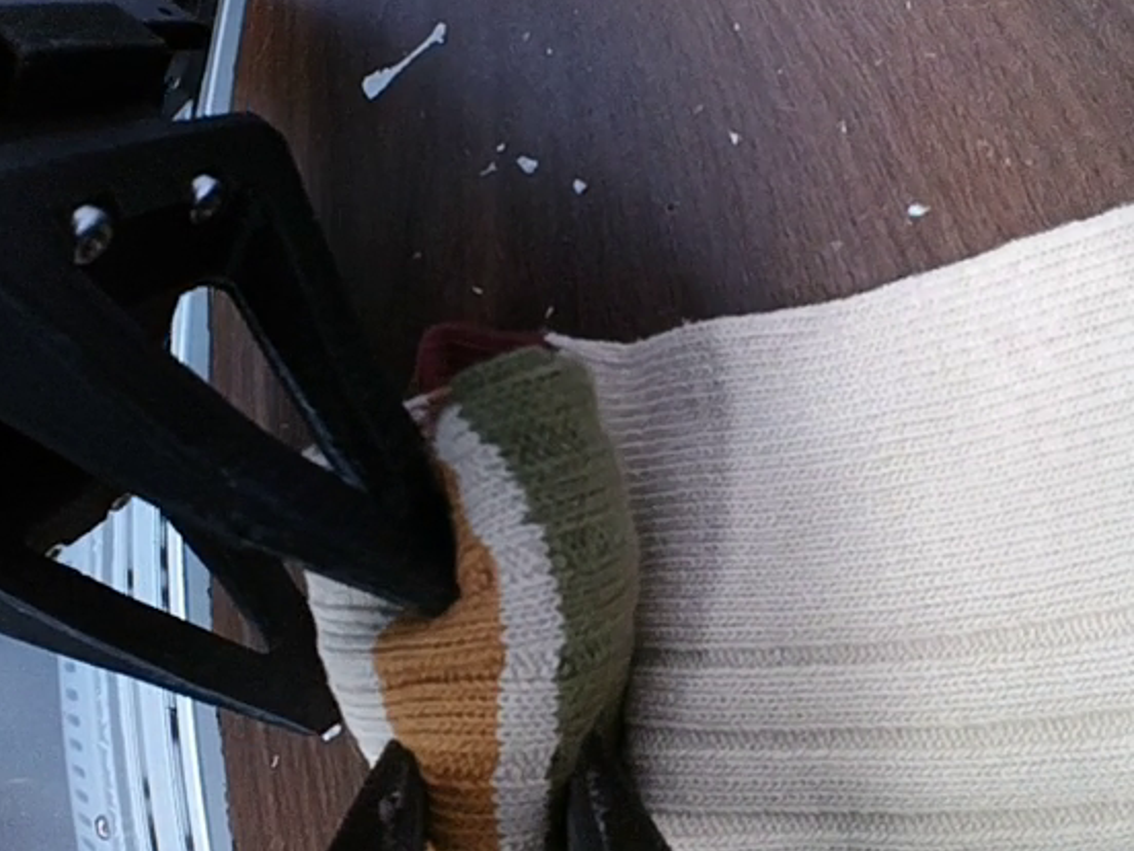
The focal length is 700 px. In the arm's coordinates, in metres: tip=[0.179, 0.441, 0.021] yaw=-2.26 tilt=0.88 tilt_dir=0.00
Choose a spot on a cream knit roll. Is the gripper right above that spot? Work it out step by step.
Cream knit roll: pixel (880, 482)
Where the gripper would land: (556, 746)
Error right in the picture: about 0.053 m
Error up in the picture: about 0.038 m
Picture right, in the arm's axes = (cos(yaw), sin(yaw)) = (cos(-2.26), sin(-2.26)) = (-0.636, -0.772)
Picture up, in the arm's axes = (-sin(yaw), cos(yaw)) = (0.772, -0.636)
Move = error right * picture right + error up * picture up = 0.053 * (-0.636, -0.772) + 0.038 * (0.772, -0.636) = (-0.004, -0.065) m
New position = tip + move = (0.179, 0.441) + (-0.004, -0.065) = (0.175, 0.376) m
Length of the move = sqrt((-0.004)^2 + (-0.065)^2) = 0.065 m
Lined up (within 0.02 m)? 0.065 >= 0.02, so no
